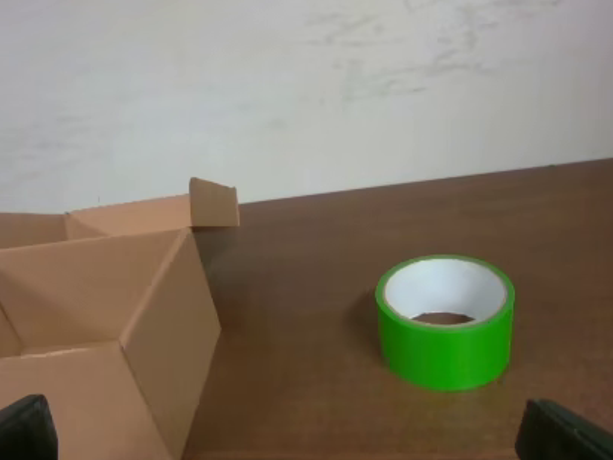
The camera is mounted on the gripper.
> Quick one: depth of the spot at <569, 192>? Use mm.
528
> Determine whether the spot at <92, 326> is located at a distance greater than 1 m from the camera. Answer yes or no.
No
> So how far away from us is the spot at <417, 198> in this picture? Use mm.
576
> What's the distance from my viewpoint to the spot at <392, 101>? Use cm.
57.3
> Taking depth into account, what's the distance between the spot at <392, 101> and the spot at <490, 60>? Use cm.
11.4
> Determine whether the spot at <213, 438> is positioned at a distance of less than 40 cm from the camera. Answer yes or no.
Yes
